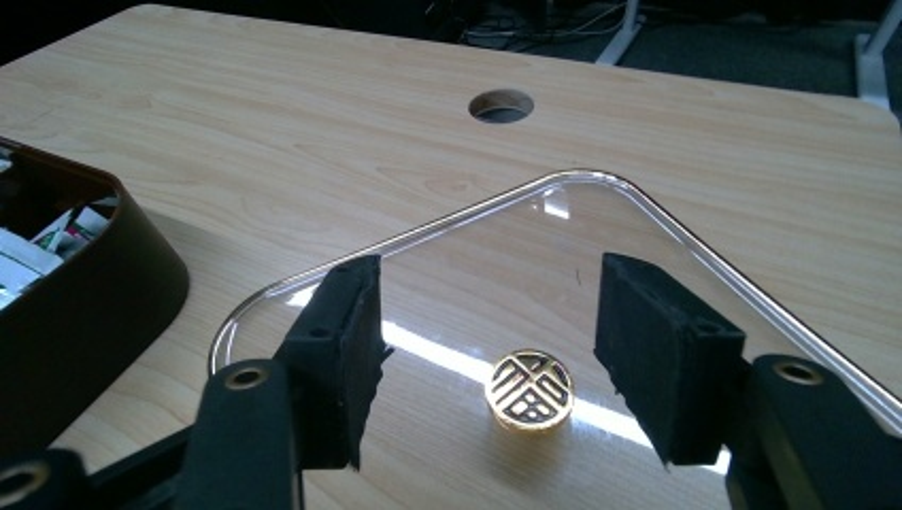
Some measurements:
Width-wise, the small gold disc at (530, 383) comes in at 3 centimetres.
The distance from the camera to the small gold disc at (530, 383) is 17 centimetres.
